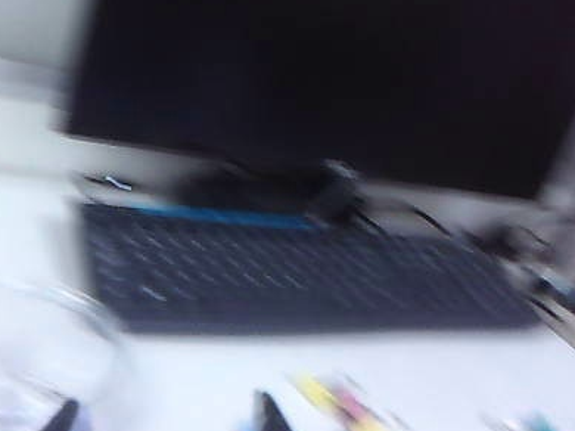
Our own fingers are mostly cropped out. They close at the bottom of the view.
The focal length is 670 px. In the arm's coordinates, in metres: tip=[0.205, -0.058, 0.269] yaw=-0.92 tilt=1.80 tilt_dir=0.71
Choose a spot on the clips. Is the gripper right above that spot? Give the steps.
Clips: at (359, 419)
Spot straight below the gripper: below the picture
Offset right in the picture ≈ 0.148 m
Offset up in the picture ≈ 0.298 m
Picture right, in the arm's axes = (cos(yaw), sin(yaw)) = (cos(-0.92), sin(-0.92)) = (0.606, -0.796)
Picture up, in the arm's axes = (-sin(yaw), cos(yaw)) = (0.796, 0.606)
Move = offset right * picture right + offset up * picture up = 0.148 * (0.606, -0.796) + 0.298 * (0.796, 0.606) = (0.327, 0.063) m
Target = tip + move = (0.205, -0.058) + (0.327, 0.063) = (0.532, 0.005) m
Distance to move = sqrt(0.327^2 + 0.063^2) = 0.333 m
Lined up (within 0.02 m)? 0.333 >= 0.02, so no
